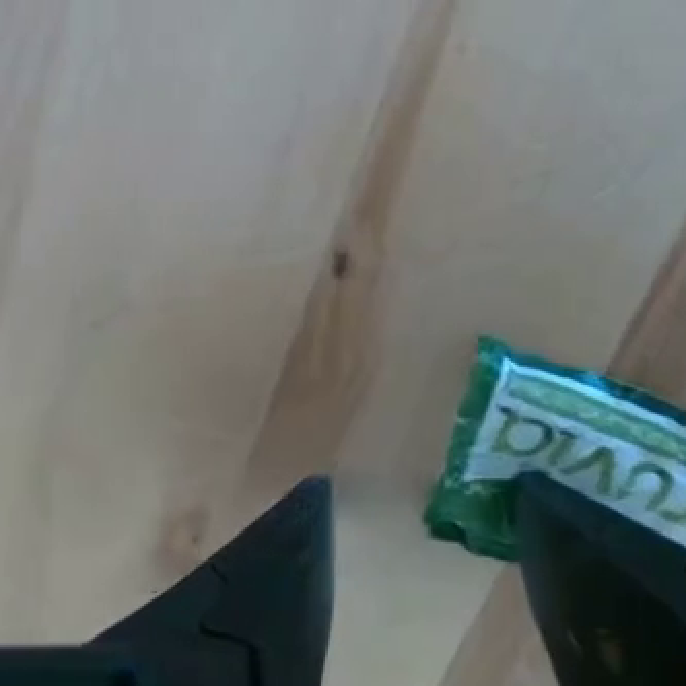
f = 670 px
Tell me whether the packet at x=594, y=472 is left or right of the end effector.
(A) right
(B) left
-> A
